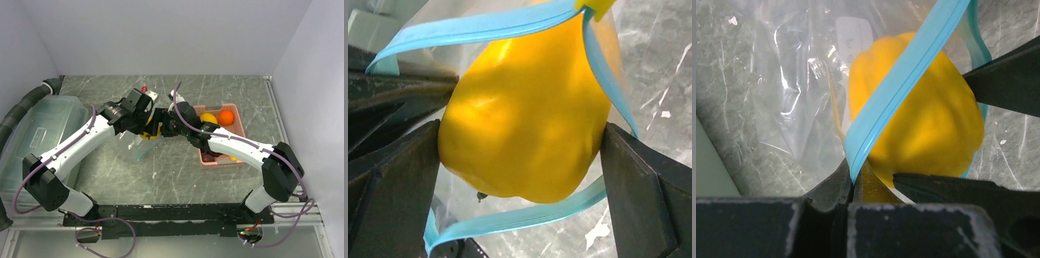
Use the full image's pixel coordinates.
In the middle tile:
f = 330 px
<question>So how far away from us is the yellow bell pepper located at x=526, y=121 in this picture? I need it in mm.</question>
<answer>125</answer>
